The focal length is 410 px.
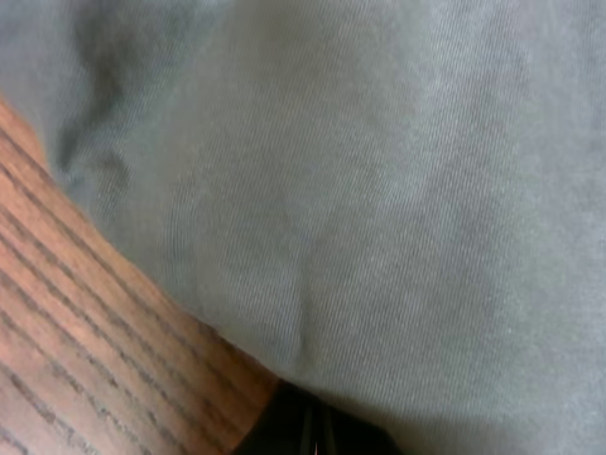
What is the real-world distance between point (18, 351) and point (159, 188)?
4.9 centimetres

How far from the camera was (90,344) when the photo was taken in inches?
3.77

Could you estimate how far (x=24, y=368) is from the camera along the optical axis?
9.4 centimetres

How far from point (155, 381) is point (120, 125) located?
0.195ft

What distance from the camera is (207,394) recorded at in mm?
98

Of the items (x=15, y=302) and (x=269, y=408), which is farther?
(x=15, y=302)

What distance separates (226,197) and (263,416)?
0.045 meters

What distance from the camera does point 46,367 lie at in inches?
3.71

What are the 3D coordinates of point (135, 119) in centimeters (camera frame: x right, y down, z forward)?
(-3.8, -2.5, 9.5)

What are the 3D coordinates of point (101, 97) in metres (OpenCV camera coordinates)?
(-0.045, -0.029, 0.094)

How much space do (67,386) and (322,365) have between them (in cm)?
6.0

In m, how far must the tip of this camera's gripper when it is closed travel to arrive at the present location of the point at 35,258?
0.070

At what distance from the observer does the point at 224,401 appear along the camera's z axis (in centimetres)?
9.8

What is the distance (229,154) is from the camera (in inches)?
3.58

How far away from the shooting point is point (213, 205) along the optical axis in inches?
3.55

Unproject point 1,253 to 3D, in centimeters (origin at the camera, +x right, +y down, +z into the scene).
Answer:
(-6.9, 0.6, 9.5)

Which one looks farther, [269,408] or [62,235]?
[62,235]

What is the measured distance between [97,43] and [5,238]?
0.049 metres

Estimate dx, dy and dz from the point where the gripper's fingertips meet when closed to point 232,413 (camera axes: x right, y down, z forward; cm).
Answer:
(-2.0, 1.0, 0.3)

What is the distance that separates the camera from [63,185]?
9.4cm

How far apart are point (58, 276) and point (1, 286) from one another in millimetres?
12

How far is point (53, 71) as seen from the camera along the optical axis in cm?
9.3

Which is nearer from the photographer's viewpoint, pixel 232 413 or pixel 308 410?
pixel 308 410
